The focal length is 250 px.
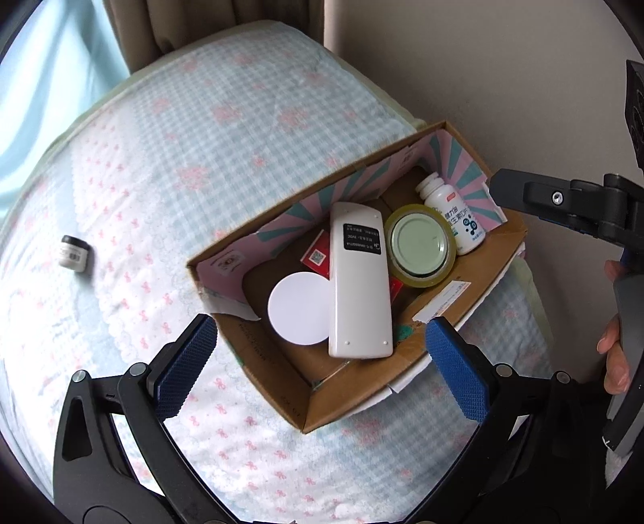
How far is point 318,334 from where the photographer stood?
0.218 m

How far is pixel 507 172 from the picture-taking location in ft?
0.289

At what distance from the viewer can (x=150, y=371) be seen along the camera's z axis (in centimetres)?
6.4

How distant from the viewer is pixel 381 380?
177 millimetres

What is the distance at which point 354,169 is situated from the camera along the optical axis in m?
0.219

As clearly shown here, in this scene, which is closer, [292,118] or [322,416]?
[322,416]

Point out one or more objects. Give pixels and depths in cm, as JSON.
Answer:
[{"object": "white round lid", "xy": [300, 308], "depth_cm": 22.3}, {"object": "green-lidded jar", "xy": [421, 245], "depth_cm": 26.4}, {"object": "remote control", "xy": [360, 282], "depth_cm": 22.0}, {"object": "white supplement bottle", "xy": [455, 219], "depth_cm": 27.0}, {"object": "tape roll", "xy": [446, 272], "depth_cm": 25.9}, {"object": "bed", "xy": [226, 133], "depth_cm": 32.2}]

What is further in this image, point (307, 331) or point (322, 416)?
point (307, 331)

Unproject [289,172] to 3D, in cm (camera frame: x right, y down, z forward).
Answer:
(-4.4, -9.8, 31.6)

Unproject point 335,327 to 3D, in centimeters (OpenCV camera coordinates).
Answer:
(1.1, 6.7, 19.8)

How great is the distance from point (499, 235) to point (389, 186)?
0.525 ft

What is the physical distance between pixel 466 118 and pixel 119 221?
679 millimetres

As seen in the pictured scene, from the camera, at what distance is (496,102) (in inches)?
13.04

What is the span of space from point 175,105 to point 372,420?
57.1 centimetres

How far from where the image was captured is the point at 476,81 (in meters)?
0.339

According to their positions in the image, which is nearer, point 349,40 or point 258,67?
point 258,67

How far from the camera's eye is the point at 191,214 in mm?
291

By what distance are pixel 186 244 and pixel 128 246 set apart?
0.103 m
